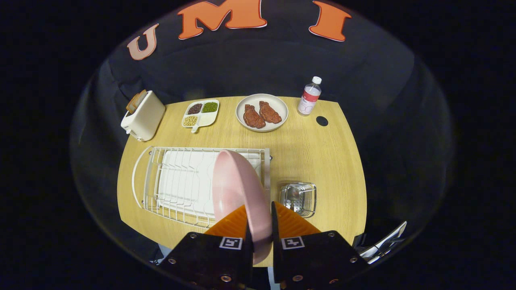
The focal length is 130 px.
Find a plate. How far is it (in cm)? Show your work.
Location: (251, 100)
Opposite edges: (235, 112), (288, 112)
Size in pixels = 288 - 235 = 53 px
Real size ≈ 20.1 cm
Depth = focal length × real size / size in pixels = 130 × 20.1 / 53 = 49.3 cm
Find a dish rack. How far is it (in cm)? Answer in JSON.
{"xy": [178, 199], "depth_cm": 33.2}
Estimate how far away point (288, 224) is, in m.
0.089
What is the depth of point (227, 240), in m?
0.062
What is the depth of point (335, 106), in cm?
53.8
